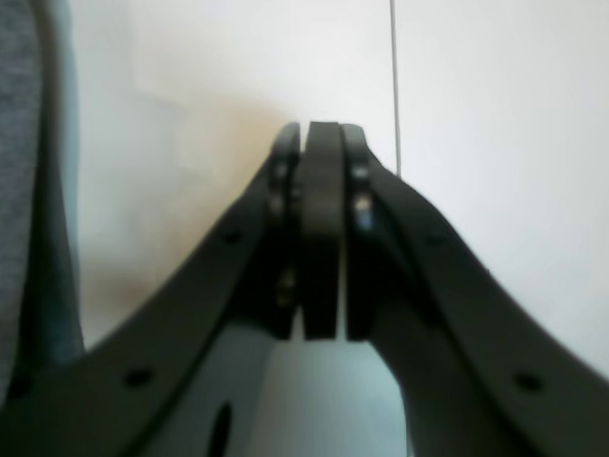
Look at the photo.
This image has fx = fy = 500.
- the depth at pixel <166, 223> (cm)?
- 19.3 centimeters.
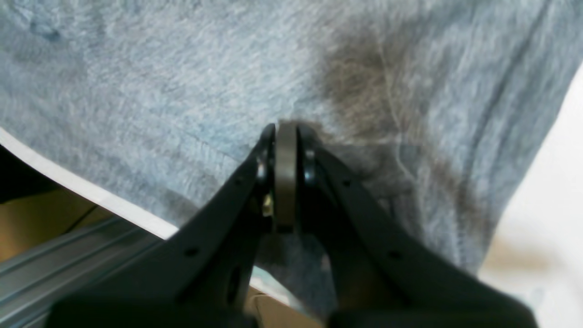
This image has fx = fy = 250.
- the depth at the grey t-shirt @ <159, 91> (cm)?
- 11.7 centimeters.
